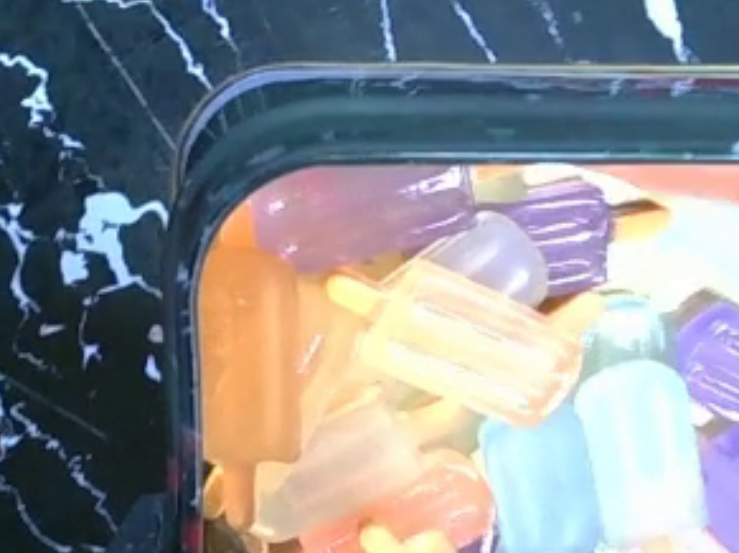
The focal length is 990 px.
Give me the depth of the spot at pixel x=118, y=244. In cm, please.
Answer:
23.0 centimetres.
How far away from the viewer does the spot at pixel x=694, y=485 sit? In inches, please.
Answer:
6.3 inches.
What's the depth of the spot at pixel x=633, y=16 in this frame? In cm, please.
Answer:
32.1 centimetres.
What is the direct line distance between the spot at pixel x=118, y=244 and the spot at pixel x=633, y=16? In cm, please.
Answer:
17.7 centimetres.
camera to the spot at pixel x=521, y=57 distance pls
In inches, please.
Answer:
11.8 inches.
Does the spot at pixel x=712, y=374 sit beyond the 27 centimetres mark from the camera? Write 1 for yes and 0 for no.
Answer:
0
